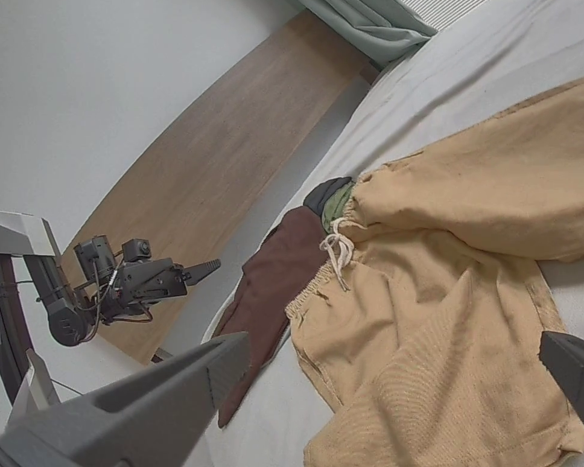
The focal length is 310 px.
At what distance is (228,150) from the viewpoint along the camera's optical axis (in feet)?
3.587

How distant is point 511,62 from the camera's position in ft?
1.255

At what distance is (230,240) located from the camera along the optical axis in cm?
109.4

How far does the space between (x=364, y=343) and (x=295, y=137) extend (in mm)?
966

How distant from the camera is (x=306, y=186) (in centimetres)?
100.6

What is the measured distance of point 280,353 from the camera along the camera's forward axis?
511 millimetres

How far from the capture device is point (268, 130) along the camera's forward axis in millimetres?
1142

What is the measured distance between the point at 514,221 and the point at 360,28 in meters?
1.219

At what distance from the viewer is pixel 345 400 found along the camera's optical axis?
314 mm

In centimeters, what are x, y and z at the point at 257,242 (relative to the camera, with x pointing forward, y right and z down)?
(112.0, -11.8, 3.3)

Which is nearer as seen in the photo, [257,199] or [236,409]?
[236,409]

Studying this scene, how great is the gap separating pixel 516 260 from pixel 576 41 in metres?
0.354

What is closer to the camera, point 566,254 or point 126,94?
point 566,254

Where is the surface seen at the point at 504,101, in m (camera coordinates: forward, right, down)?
(0.346, 0.294, -0.185)

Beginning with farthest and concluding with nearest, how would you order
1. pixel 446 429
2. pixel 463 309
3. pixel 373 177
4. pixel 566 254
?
pixel 373 177
pixel 463 309
pixel 446 429
pixel 566 254

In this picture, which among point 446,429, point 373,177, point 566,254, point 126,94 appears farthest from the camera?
point 126,94

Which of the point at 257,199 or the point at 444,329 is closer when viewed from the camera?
the point at 444,329

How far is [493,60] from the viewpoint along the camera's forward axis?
437 mm

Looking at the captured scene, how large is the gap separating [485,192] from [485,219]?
0.073 meters

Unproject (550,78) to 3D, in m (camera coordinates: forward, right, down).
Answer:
(0.276, 0.323, -0.195)

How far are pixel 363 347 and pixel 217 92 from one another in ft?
3.455

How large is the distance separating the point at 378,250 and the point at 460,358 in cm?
20.0

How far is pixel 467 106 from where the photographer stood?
43.3 cm
